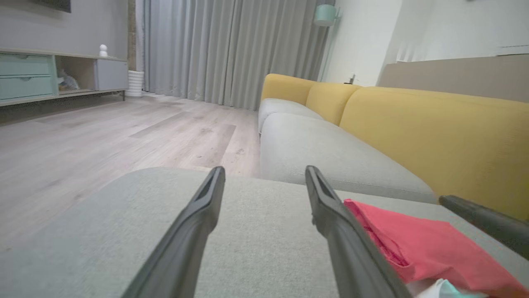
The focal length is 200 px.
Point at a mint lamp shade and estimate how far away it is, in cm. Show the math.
Location: (325, 10)
Endpoints: (315, 13), (335, 17)
Apparent size = √((335 − 315)² + (17 − 13)²) = 20 px
Physical size ≈ 26.9 cm
Depth = focal length × physical size ÷ apparent size = 200 × 26.9 ÷ 20 = 269.0 cm
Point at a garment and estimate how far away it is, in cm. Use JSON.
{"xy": [427, 249], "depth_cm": 23.1}
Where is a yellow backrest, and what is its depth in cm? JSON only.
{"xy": [454, 135], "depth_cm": 68.3}
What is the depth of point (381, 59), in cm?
170.6
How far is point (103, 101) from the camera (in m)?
2.33
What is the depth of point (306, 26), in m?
3.23
